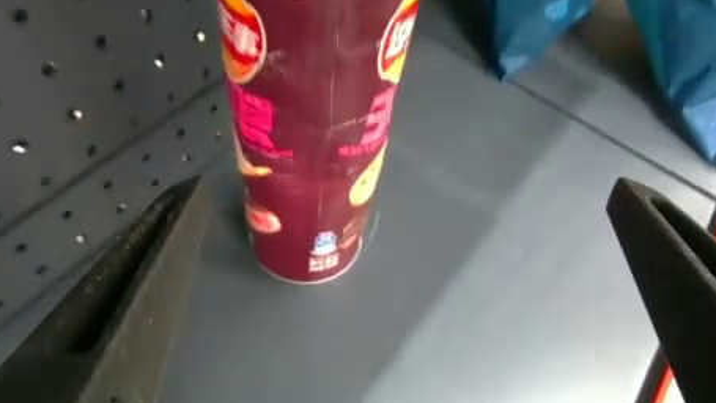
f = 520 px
Assess if the spot at [136, 364] is at a larger distance from the camera than the can at pixel [312, 106].
Answer: No
How far does the spot at [110, 229] sit from the can at pixel [312, 106]?
Answer: 13.3 centimeters
Judging from the image, how far is the spot at [169, 162] from the spot at [194, 140]?
Answer: 1.7 centimeters
Pick the farther one: the spot at [169, 162] or the spot at [664, 129].
Answer: The spot at [664, 129]
Which has the larger depth value, the spot at [155, 249] or the spot at [110, 229]?
Answer: The spot at [110, 229]
Of the spot at [282, 147] and the spot at [194, 140], which one is farther from the camera?
Answer: The spot at [194, 140]
